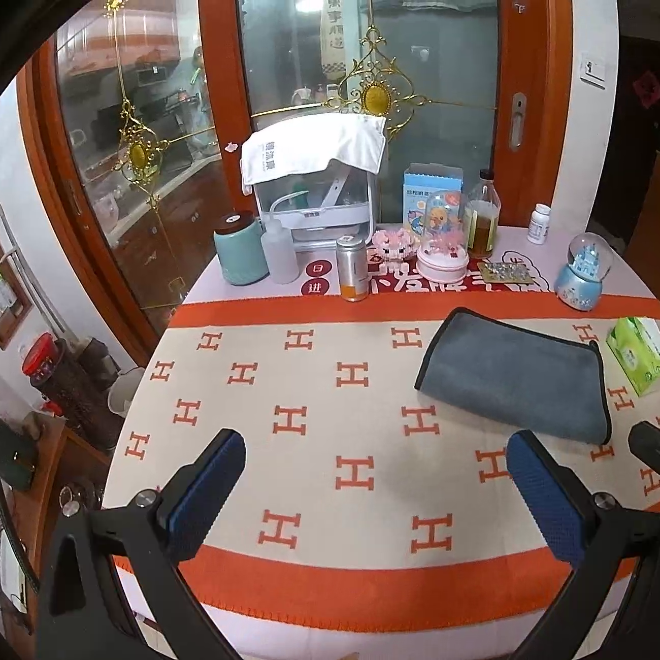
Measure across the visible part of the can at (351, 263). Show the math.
Real span ≈ 11.8 cm
Opposite edges: (349, 235), (355, 301)
Apparent span = √((355 − 349)² + (301 − 235)²) = 66 px
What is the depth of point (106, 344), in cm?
108.6
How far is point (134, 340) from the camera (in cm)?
111.4
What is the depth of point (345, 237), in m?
0.51
